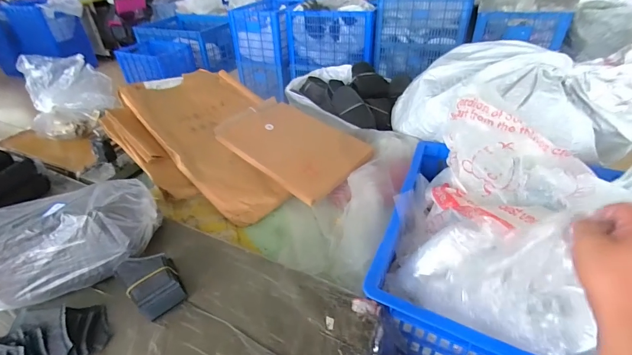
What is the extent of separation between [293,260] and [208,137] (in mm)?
399

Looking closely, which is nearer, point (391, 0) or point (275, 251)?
point (275, 251)

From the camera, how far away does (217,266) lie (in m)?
0.595

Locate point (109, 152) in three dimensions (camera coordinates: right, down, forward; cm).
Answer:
(-51.6, -6.2, 78.9)

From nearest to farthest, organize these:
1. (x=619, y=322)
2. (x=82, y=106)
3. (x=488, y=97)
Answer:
1. (x=619, y=322)
2. (x=488, y=97)
3. (x=82, y=106)

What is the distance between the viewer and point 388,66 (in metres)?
2.274

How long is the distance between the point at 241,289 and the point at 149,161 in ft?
1.225

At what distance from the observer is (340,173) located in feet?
2.611

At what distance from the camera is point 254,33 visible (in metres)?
2.409

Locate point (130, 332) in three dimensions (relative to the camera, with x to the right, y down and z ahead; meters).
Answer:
(-0.288, 0.241, 0.496)

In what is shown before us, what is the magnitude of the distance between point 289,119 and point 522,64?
1.869ft

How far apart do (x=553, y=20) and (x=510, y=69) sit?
138.5 cm

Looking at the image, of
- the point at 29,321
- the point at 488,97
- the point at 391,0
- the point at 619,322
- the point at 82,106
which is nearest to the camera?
the point at 619,322

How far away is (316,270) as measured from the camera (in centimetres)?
61.9

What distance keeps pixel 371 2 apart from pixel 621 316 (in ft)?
7.332

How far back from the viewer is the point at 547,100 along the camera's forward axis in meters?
0.724

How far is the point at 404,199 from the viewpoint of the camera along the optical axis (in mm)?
670

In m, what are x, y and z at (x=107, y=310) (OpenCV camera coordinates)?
(-0.344, 0.220, 0.525)

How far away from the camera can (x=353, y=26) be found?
2155 millimetres

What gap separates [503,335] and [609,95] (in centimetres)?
61.2

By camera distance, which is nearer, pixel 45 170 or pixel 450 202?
pixel 450 202

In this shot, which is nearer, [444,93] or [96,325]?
[96,325]

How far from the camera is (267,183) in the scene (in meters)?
0.764
